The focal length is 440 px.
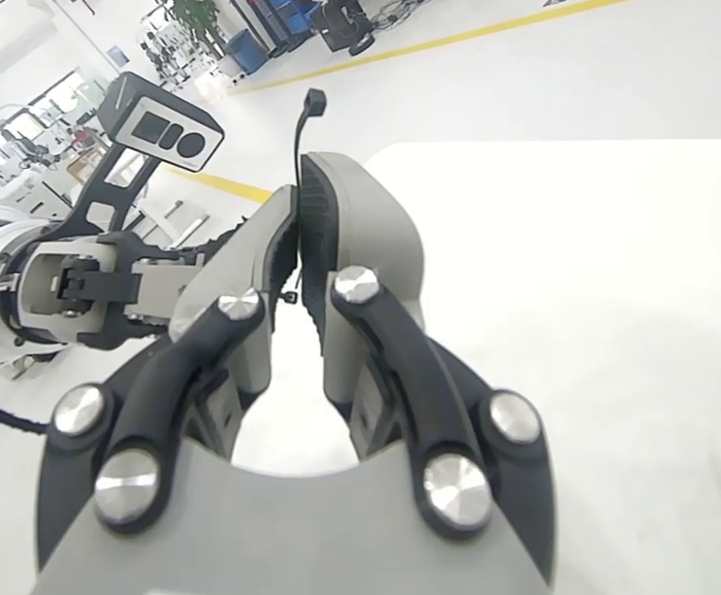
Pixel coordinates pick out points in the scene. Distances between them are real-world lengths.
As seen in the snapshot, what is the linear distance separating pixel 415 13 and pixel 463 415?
12.455 ft

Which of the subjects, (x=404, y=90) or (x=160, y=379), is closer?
(x=160, y=379)

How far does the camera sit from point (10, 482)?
6.642 feet

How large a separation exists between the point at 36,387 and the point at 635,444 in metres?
3.005

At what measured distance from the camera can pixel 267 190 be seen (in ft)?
8.285

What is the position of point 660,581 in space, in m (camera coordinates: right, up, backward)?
(0.137, -0.125, -0.272)

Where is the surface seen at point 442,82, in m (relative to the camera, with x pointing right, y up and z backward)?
(0.444, 1.159, -2.199)

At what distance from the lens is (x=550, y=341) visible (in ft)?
1.193

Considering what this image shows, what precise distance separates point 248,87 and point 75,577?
501.9 cm

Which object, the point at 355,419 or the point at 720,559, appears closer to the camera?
the point at 355,419

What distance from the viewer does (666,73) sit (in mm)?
1448

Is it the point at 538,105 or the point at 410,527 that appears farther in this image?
the point at 538,105

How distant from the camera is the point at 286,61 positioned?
4.238 m

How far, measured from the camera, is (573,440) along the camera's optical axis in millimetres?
322

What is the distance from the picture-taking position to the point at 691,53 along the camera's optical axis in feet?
4.726

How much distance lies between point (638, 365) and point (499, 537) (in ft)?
0.990

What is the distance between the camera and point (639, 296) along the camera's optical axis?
350 millimetres

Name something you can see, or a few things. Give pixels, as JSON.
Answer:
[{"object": "zip tie", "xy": [312, 99]}]
